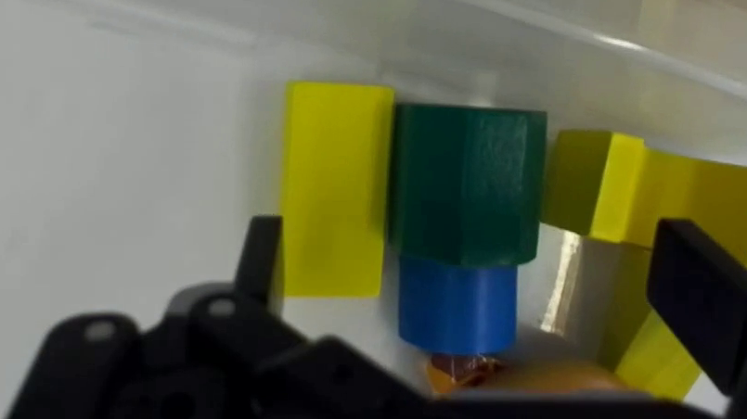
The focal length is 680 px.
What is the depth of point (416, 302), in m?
0.196
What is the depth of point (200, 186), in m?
0.199
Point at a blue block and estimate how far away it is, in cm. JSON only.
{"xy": [458, 305], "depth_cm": 19.2}
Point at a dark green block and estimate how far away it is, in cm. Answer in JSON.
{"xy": [472, 185], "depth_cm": 17.5}
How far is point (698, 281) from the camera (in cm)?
13.8
